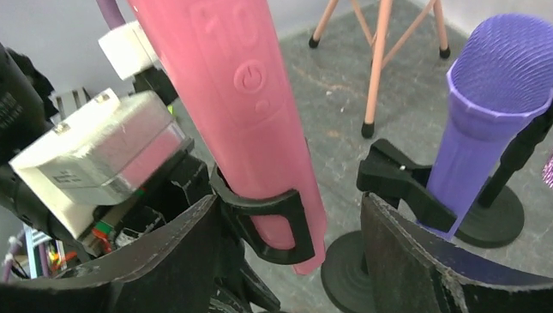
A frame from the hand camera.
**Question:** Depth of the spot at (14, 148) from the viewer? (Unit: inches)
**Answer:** 7

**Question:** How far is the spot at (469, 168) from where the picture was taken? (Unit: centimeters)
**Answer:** 22

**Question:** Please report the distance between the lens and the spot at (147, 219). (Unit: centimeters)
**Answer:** 18

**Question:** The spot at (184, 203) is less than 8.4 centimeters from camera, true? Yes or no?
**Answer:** no

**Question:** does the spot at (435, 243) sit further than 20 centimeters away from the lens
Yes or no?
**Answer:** no

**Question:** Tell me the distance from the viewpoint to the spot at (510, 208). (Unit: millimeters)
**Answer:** 467

